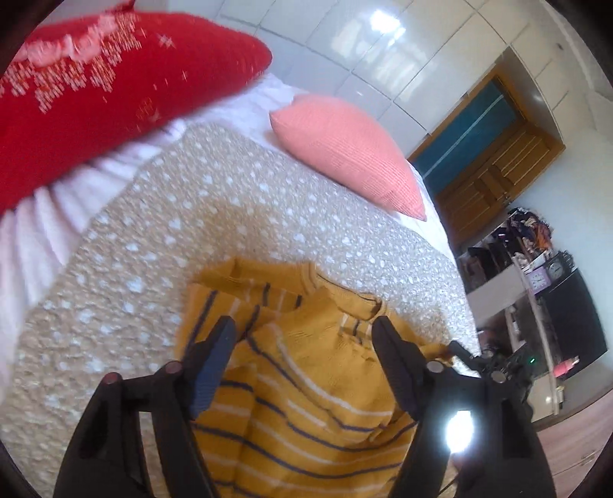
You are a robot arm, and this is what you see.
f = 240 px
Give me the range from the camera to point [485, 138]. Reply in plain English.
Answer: About 83.6 inches from the camera.
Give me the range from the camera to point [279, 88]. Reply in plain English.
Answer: About 33.0 inches from the camera.
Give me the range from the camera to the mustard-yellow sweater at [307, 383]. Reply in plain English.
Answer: About 8.1 inches from the camera.
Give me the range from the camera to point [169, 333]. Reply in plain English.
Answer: About 7.6 inches from the camera.
